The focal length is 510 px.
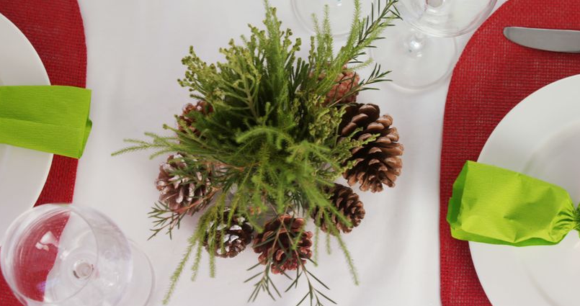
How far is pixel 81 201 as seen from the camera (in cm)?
72

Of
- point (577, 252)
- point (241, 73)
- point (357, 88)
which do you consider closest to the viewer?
point (241, 73)

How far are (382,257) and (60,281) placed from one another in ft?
1.42

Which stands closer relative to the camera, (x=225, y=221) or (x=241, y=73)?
(x=241, y=73)

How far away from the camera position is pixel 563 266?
0.67 metres

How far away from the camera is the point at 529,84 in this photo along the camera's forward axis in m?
0.73

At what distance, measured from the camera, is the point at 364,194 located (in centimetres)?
71

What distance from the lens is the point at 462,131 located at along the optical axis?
0.72 meters

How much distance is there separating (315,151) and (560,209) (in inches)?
13.7

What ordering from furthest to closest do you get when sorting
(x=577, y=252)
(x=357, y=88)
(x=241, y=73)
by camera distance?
(x=577, y=252)
(x=357, y=88)
(x=241, y=73)

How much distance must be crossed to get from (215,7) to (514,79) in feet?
1.45

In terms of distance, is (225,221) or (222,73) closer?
(222,73)

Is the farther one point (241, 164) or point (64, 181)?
point (64, 181)

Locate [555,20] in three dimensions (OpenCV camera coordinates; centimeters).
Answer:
(38, -19, 74)

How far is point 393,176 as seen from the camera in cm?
61

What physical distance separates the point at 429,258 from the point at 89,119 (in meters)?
0.51

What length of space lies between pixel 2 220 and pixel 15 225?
99 millimetres

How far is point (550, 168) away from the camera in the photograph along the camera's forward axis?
0.69 meters

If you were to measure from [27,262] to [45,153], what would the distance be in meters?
0.14

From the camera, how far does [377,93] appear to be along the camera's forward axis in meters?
0.73

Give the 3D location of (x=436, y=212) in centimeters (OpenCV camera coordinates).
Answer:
(20, 8, 71)

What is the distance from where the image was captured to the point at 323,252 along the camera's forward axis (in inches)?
27.8

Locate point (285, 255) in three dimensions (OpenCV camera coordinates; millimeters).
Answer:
(-5, 125, 621)
